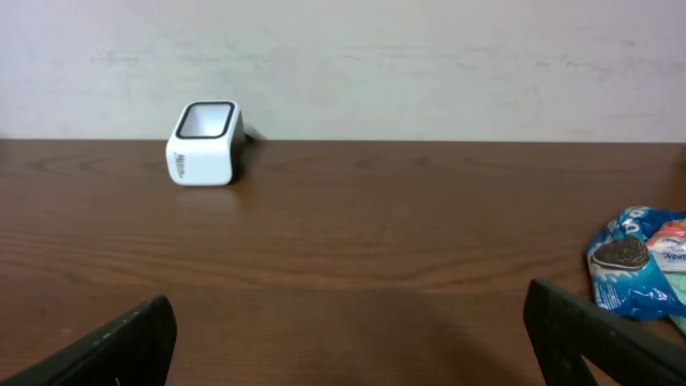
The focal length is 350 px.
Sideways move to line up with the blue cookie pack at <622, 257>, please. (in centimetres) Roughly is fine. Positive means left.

-25

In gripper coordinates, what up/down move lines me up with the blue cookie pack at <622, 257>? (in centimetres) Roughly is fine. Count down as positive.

11

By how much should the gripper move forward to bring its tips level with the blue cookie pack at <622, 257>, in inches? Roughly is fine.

7

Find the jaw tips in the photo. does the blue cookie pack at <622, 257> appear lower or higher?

higher

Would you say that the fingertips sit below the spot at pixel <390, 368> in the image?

no

